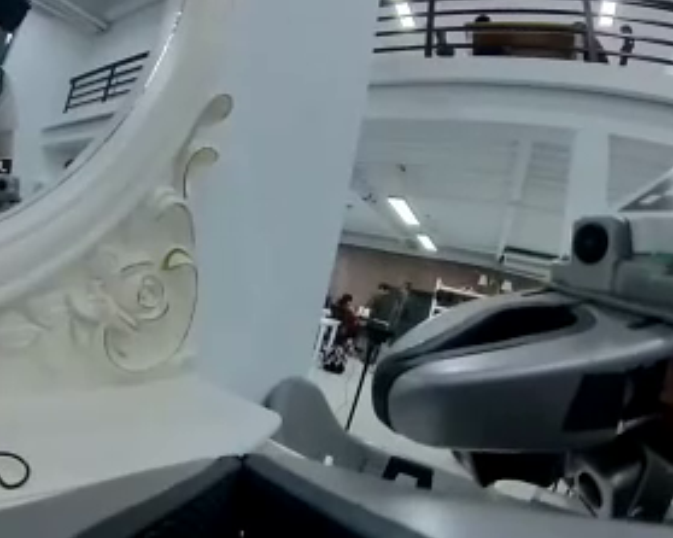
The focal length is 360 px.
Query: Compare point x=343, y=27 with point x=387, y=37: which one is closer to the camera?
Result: Point x=343, y=27
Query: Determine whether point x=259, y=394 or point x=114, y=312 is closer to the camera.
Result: Point x=114, y=312
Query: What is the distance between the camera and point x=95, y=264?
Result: About 26 centimetres
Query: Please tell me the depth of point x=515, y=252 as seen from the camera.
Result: About 478 centimetres
